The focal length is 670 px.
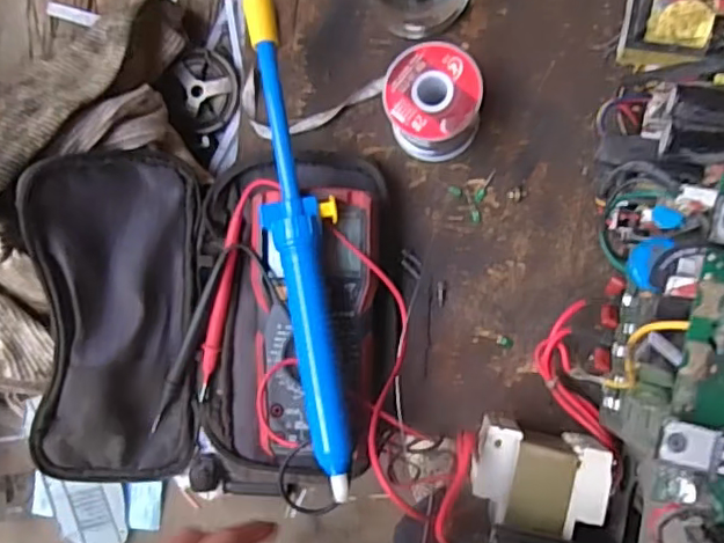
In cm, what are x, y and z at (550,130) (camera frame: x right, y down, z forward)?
(13.6, -10.2, 48.5)

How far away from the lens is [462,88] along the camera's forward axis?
43.2 centimetres

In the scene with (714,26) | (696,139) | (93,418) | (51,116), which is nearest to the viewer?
(696,139)

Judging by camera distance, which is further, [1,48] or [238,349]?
[1,48]

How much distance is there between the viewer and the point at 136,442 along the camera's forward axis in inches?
19.30

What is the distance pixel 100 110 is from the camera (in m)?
0.448

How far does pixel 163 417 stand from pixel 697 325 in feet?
1.236

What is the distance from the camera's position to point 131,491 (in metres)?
1.358

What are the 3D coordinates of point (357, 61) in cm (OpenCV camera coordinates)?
(-0.3, -15.9, 51.1)

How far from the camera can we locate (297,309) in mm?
426

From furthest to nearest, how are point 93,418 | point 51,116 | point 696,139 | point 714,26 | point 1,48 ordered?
point 1,48 > point 93,418 > point 51,116 > point 714,26 > point 696,139

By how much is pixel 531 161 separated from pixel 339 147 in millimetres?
141

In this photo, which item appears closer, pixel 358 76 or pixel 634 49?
pixel 634 49

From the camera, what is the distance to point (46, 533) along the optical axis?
138.4 centimetres

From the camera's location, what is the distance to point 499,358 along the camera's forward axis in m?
0.479

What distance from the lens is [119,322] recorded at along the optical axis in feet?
1.540

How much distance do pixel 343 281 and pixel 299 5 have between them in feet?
0.736

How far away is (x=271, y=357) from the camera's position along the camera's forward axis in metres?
0.460

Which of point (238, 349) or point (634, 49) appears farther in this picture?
point (238, 349)

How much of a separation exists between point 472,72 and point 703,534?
0.291 metres

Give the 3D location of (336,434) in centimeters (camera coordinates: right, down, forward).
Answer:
(-1.6, 10.2, 41.5)

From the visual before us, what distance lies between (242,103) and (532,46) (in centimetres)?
22.0

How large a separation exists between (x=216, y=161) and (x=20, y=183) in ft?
0.486
